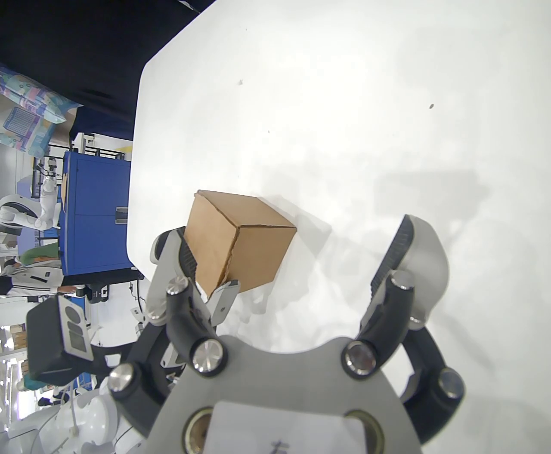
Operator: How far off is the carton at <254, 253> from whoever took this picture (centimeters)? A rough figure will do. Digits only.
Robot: 19
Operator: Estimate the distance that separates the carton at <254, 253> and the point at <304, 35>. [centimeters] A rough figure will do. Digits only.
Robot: 25
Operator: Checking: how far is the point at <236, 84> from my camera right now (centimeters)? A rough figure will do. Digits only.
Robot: 30
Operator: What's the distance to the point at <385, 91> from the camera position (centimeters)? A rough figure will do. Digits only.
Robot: 18
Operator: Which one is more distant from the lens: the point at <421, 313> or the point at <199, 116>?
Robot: point at <199, 116>
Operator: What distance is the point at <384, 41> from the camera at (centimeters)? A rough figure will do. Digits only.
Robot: 18
